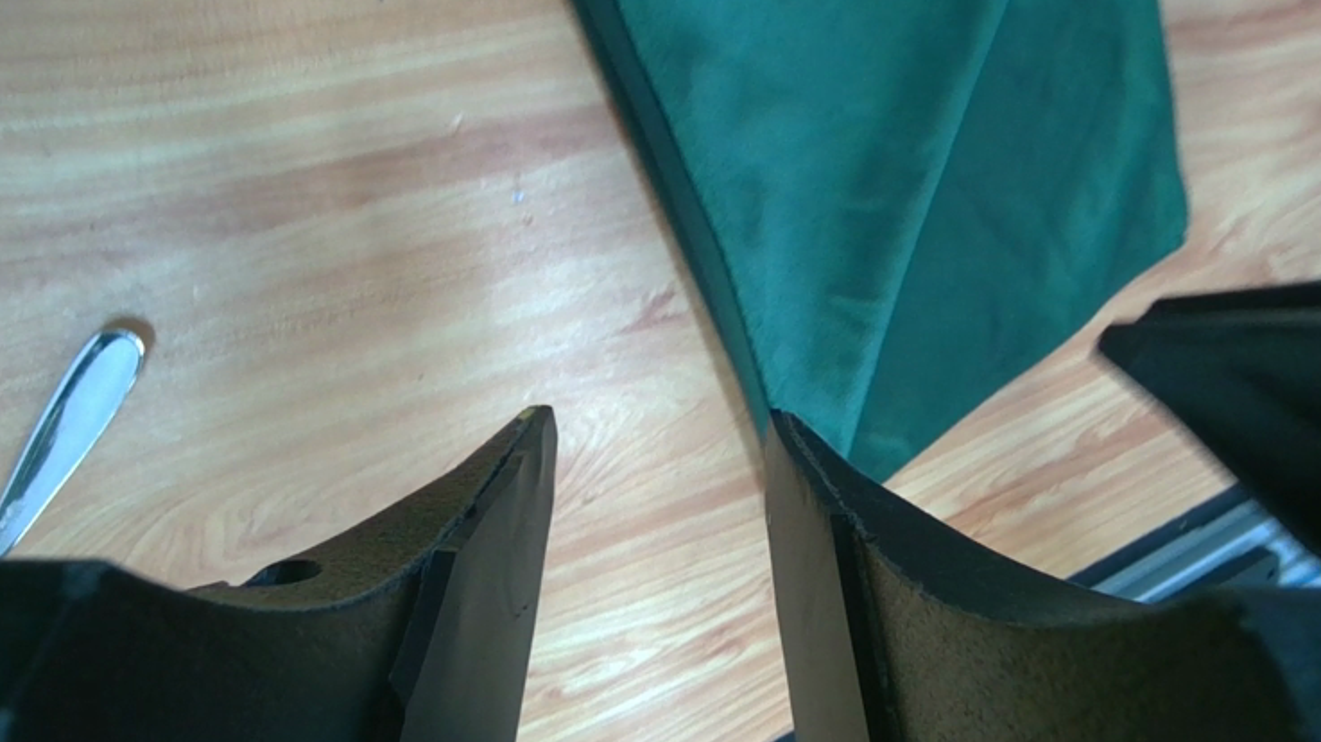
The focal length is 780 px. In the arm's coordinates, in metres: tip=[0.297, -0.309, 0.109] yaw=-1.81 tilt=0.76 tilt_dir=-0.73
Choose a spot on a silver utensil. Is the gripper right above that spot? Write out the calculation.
Silver utensil: pixel (103, 370)
Spot straight below the gripper: (522, 319)
Gap right in the image ≈ -0.112 m
Gap up in the image ≈ -0.005 m
Image right, in the arm's axes = (cos(yaw), sin(yaw)) = (cos(-1.81), sin(-1.81)) = (-0.237, -0.972)
Image up, in the arm's axes = (-sin(yaw), cos(yaw)) = (0.972, -0.237)
Move = gap right * image right + gap up * image up = -0.112 * (-0.237, -0.972) + (-0.005) * (0.972, -0.237) = (0.022, 0.110) m
New position = tip + move = (0.297, -0.309) + (0.022, 0.110) = (0.319, -0.199) m
Distance to move = sqrt(0.022^2 + 0.110^2) = 0.112 m
Lined up (within 0.02 m)? 0.112 >= 0.02, so no
